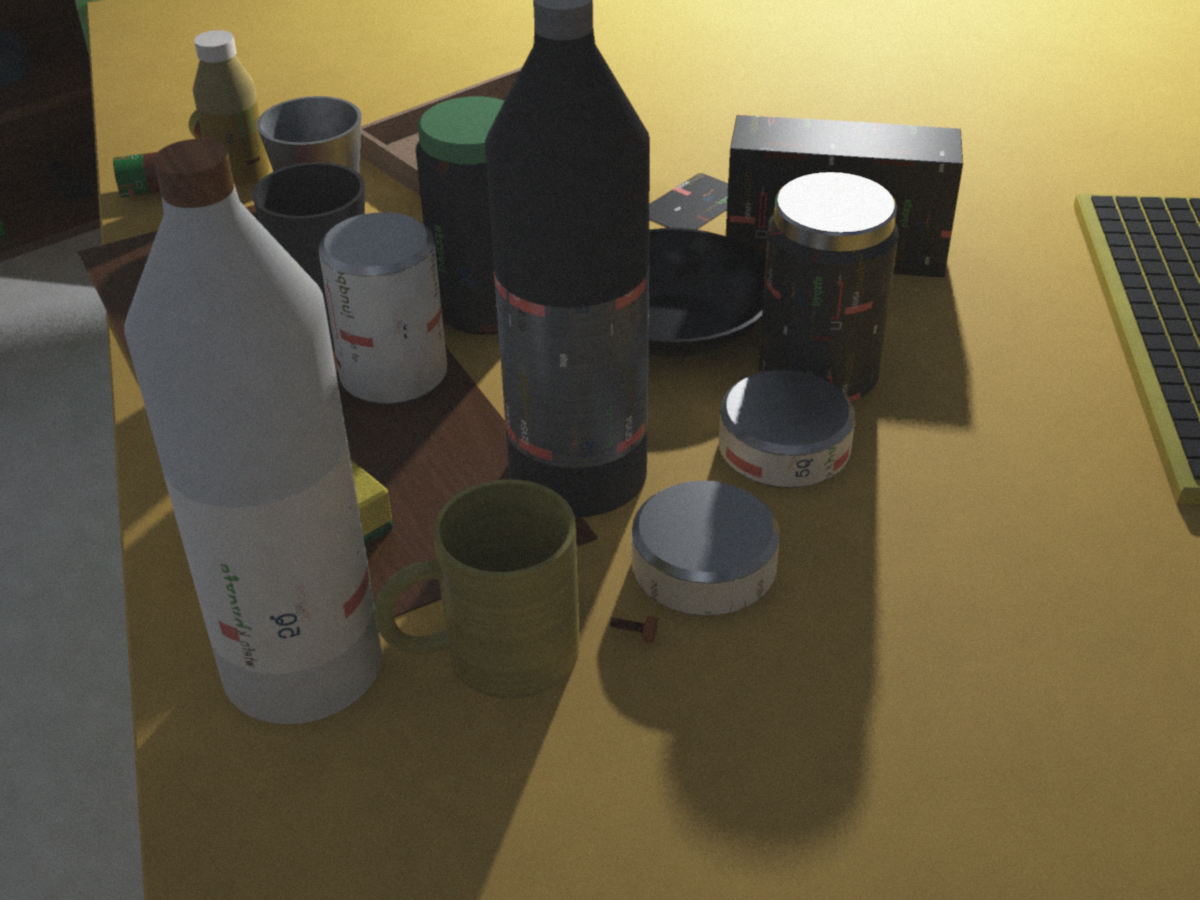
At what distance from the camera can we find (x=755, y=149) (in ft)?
3.396

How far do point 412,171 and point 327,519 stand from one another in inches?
21.78

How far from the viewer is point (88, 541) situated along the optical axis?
5.803ft

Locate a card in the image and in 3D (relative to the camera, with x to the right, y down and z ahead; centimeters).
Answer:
(691,203), at (7.5, -20.1, 116.5)

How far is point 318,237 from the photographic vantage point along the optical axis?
959mm

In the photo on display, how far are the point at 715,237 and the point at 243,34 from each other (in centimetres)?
63.4

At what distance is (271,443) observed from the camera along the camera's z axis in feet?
2.098

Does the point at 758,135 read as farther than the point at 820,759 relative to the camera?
Yes

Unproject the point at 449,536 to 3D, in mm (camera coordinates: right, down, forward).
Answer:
(-80, 46, 761)

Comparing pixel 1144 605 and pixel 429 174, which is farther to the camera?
pixel 429 174

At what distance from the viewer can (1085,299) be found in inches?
41.45

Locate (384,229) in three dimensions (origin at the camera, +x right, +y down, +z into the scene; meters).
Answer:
(-0.140, -0.143, 0.929)

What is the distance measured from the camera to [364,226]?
93.2 cm

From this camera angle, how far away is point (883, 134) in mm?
1050

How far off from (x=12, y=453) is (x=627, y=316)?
4.474ft

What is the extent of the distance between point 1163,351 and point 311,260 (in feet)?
1.912

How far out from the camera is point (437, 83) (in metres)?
1.342

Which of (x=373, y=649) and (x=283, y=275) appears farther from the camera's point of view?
(x=373, y=649)
